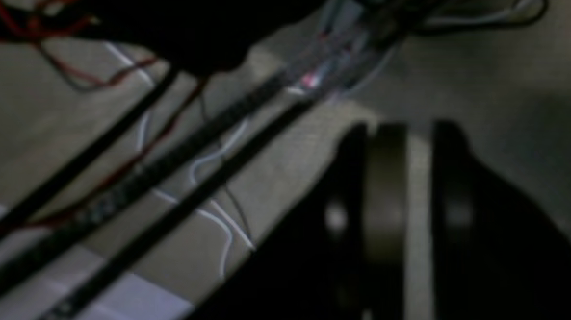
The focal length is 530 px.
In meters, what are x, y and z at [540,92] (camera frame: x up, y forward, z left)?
(0.103, 0.731, -0.377)

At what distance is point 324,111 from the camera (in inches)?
35.65

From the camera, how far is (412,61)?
31.30 inches

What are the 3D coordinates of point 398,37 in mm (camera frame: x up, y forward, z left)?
(181, 774, -167)

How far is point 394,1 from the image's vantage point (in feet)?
2.34

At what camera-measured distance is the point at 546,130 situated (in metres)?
0.75

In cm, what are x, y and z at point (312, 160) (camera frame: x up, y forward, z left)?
(-0.2, 96.9, -5.3)

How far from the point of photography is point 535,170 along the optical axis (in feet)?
2.61

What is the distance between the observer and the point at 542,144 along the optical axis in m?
0.77

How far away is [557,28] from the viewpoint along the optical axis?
2.221 ft

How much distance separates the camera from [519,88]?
0.74 meters

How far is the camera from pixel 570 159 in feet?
2.49
